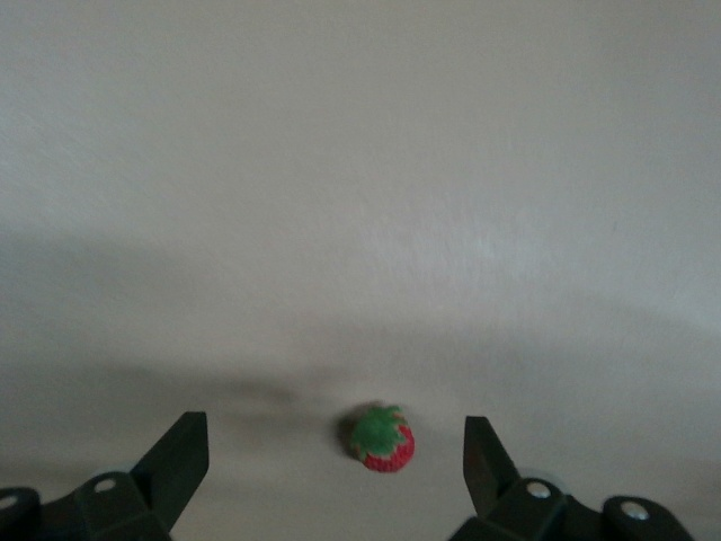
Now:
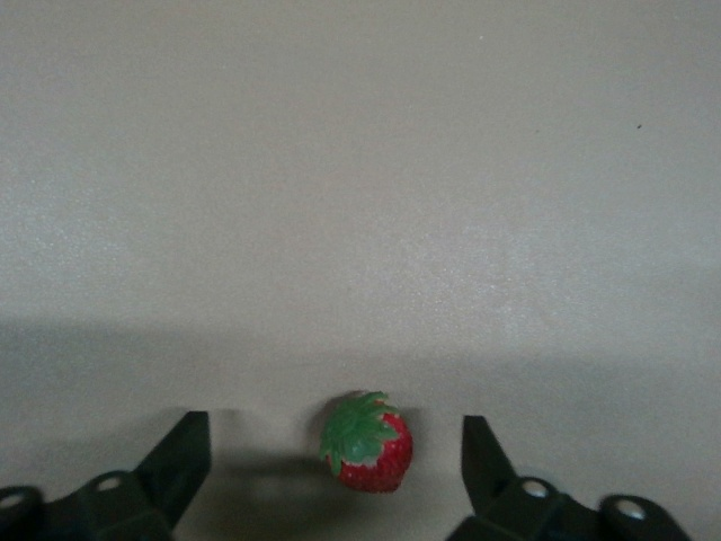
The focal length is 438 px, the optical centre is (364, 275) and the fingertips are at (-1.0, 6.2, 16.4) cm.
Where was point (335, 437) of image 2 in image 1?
[363, 436]
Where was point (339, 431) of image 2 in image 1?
[367, 432]
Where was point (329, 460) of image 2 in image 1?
[357, 450]
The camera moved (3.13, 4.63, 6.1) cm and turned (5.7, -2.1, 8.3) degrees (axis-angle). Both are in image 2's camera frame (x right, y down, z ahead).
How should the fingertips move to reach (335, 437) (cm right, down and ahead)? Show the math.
Match in image 1: (363, 436)
Lens distortion: small
With the camera's turn undone = (363, 436) rotated by (-5.7, 2.1, -8.3) degrees = (407, 485)
Shift in x = 407 - 335 = 72 px
Pixels from centre = 407 - 364 = 43 px
Depth = (focal length * move right - pixels from centre * move ahead) / shift = (438 * 3.13 - 43 * 6.1) / 72 = (1370.94 - 262.3) / 72 = 1108.64 / 72 = 15.4 cm
Right of the camera = (x - centre x) * depth / focal length = (335 - 364) * 15.4 / 438 = -1.0 cm
Down from the camera = (y - centre y) * depth / focal length = (437 - 275) * 15.4 / 438 = 5.7 cm
From the fingertips = (right, down, depth) - fingertips = (-1.0, 5.7, 15.4) - (-1.0, 6.2, 16.4) = (0.0, -0.5, -1.0) cm
Between the fingers? yes
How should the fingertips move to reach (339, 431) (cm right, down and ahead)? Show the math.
Match in image 1: (367, 432)
Lens distortion: small
With the camera's turn undone = (367, 432) rotated by (-5.7, 2.1, -8.3) degrees = (410, 480)
Shift in x = 410 - 339 = 71 px
Pixels from centre = 410 - 364 = 46 px
Depth = (focal length * move right - pixels from centre * move ahead) / shift = (438 * 3.13 - 46 * 6.1) / 71 = (1370.94 - 280.6) / 71 = 1090.34 / 71 = 15.4 cm
Right of the camera = (x - centre x) * depth / focal length = (339 - 364) * 15.4 / 438 = -0.9 cm
Down from the camera = (y - centre y) * depth / focal length = (431 - 275) * 15.4 / 438 = 5.5 cm
From the fingertips = (right, down, depth) - fingertips = (-0.9, 5.5, 15.4) - (-1.0, 6.2, 16.4) = (0.1, -0.7, -1.0) cm
Between the fingers? yes
